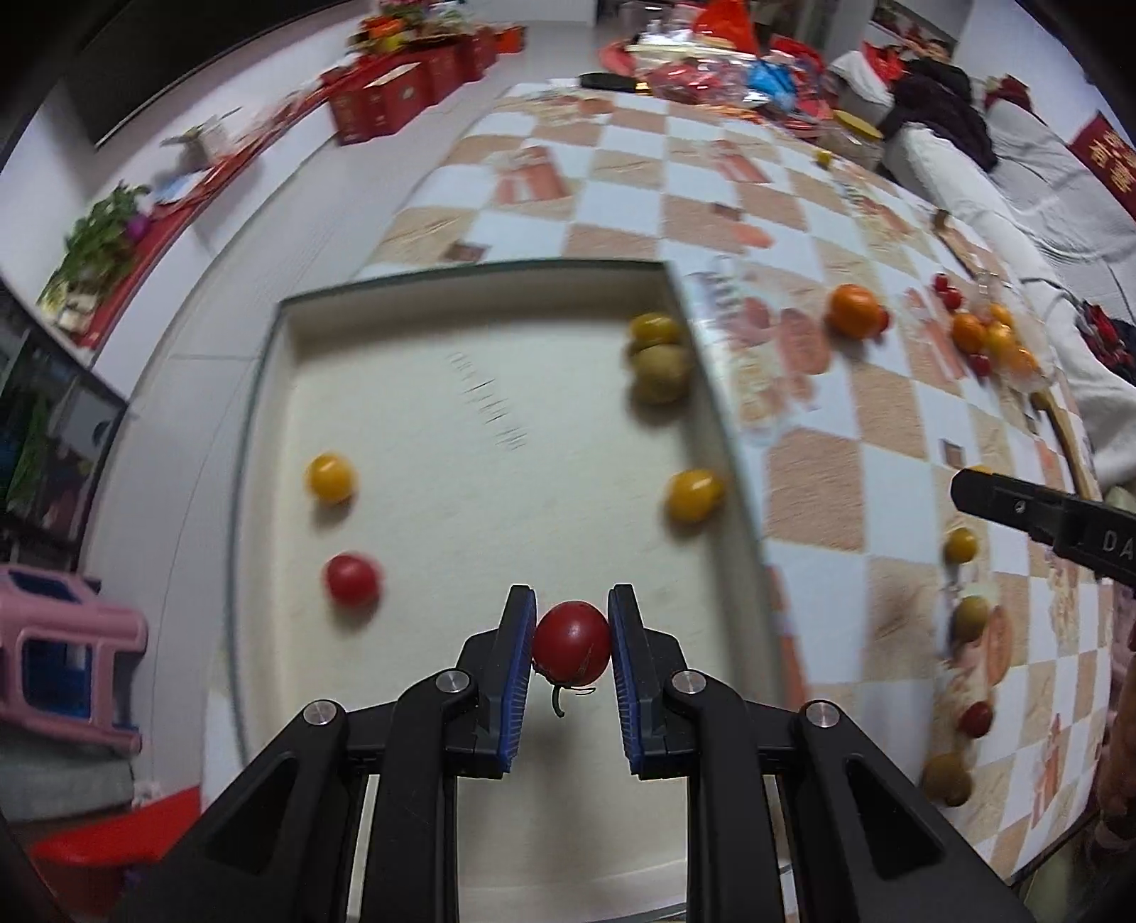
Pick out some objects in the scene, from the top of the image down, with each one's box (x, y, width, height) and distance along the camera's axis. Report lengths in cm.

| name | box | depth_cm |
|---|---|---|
| white rectangular tray | [231, 261, 551, 662] | 19.4 |
| yellow cherry tomato | [629, 312, 53, 38] | 20.2 |
| green-brown round fruit | [632, 344, 60, 60] | 18.9 |
| yellow cherry tomato | [307, 452, 49, 53] | 16.3 |
| yellow cherry tomato | [666, 469, 59, 56] | 17.4 |

